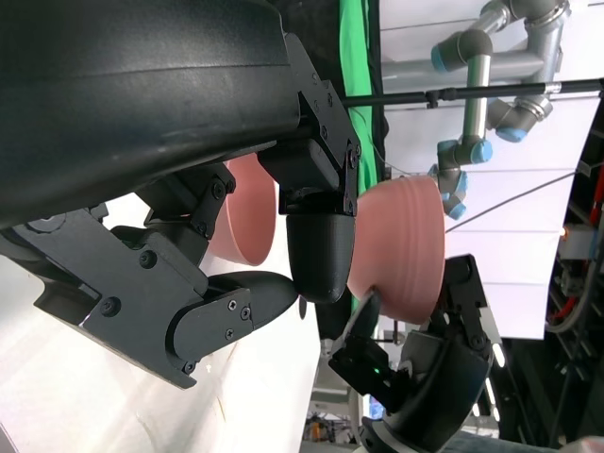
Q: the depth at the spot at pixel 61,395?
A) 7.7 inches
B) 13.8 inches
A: A)
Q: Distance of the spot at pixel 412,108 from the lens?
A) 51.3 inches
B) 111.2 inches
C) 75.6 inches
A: C)
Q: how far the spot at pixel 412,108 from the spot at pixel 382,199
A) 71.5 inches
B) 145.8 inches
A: A)
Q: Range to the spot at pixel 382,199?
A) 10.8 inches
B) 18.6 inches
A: A)
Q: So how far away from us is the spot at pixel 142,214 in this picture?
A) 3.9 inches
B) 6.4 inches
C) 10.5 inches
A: C)
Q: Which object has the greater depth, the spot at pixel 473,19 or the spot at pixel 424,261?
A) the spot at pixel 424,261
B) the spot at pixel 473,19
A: B)
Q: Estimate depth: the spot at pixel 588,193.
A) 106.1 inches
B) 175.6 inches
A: B)
